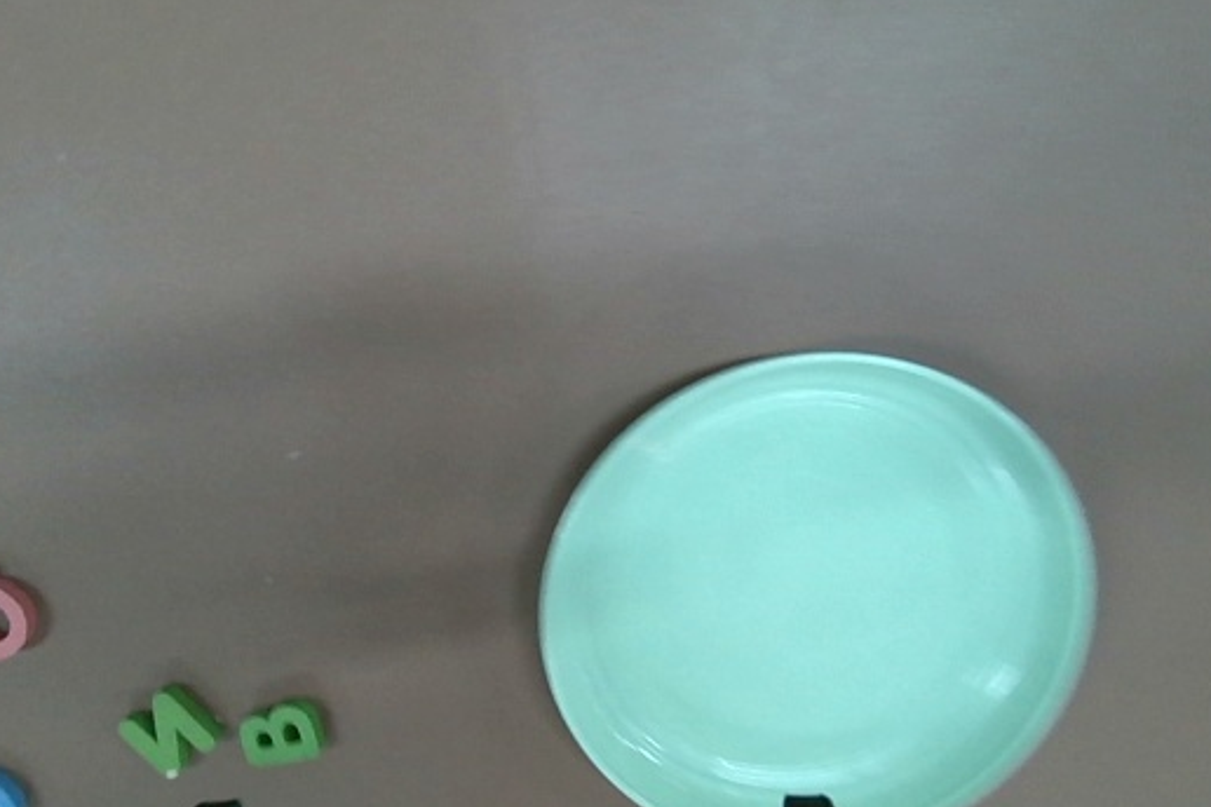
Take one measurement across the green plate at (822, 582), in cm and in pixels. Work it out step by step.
True size ≈ 19.9 cm
Edge pixels: (539, 614), (1093, 587)
Size in pixels = √((1093 − 539)² + (614 − 587)²) = 555 px
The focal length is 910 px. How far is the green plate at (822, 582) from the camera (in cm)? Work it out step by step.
Distance from the camera = focal length × true size ÷ size in pixels = 910 × 19.9 ÷ 555 = 32.6 cm
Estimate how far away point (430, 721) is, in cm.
37.2
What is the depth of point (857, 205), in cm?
31.4
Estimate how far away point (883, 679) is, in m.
0.361
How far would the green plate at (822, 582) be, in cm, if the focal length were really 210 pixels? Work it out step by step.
Distance from the camera = focal length × true size ÷ size in pixels = 210 × 19.9 ÷ 555 = 7.5 cm
